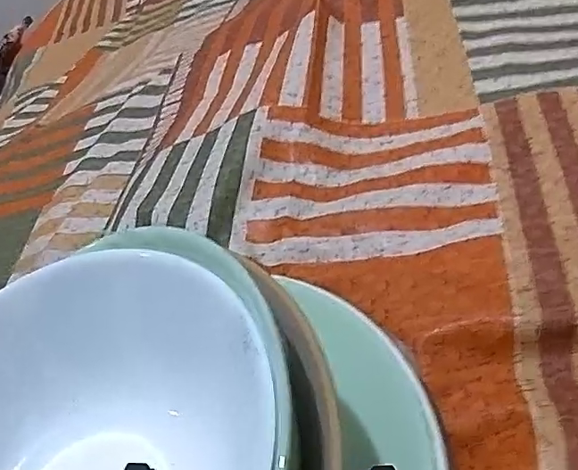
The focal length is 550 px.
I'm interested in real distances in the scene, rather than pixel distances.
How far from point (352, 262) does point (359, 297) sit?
2.4 centimetres

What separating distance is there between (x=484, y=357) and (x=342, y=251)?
8.4 centimetres

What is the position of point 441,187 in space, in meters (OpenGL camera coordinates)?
(0.069, 0.023, -0.245)

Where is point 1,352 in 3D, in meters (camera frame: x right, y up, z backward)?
(-0.094, -0.035, -0.159)

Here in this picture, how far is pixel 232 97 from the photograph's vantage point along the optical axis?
0.341 meters

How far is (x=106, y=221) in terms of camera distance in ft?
1.056

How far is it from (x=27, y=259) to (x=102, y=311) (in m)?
0.218

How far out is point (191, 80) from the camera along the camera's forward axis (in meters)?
0.394

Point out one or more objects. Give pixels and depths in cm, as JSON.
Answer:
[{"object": "white bowl", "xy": [94, 382], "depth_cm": 15.7}]

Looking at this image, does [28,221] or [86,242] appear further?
[28,221]

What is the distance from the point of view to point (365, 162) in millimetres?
279

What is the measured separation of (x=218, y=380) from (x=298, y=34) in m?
0.277

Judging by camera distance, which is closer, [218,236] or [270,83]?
[218,236]

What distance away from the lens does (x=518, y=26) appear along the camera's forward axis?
1.059 ft

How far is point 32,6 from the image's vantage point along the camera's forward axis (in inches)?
55.94

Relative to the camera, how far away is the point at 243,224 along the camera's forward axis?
0.849ft

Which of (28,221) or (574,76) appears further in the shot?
(28,221)

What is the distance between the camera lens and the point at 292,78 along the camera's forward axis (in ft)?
1.022
